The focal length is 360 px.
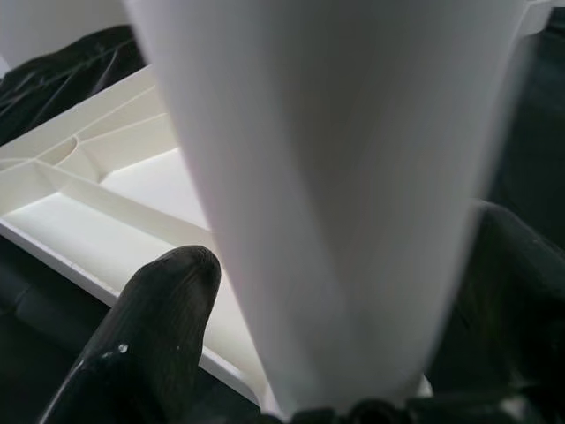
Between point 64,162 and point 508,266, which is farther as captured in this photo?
point 64,162

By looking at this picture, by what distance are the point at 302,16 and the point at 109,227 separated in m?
0.20

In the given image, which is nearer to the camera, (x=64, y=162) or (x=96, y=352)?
(x=96, y=352)

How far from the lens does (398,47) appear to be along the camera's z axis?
86mm

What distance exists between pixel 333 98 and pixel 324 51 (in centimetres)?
1.1

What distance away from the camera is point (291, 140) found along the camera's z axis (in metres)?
0.08

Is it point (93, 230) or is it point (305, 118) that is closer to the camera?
point (305, 118)

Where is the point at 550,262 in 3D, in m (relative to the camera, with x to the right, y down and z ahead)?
(0.050, 0.010, 0.066)

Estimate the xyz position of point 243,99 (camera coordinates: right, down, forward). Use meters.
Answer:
(-0.010, -0.027, 0.090)

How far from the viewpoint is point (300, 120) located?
0.08 metres

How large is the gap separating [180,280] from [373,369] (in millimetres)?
42

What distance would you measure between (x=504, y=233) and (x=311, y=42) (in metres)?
0.06

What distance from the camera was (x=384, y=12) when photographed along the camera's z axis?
0.08 metres

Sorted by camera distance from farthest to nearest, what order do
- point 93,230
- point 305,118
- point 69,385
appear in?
point 93,230 → point 305,118 → point 69,385

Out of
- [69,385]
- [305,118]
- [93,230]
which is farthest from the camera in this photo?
[93,230]

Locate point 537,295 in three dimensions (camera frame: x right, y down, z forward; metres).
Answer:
(0.045, 0.016, 0.064)

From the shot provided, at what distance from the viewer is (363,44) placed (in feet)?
0.27

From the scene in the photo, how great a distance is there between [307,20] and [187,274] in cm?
6.2

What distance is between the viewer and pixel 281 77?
3.28 inches

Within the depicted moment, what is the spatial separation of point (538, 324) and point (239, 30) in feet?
0.29

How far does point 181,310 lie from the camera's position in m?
0.08

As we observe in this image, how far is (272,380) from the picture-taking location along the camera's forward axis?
81mm

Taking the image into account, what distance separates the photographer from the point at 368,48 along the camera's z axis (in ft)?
0.27
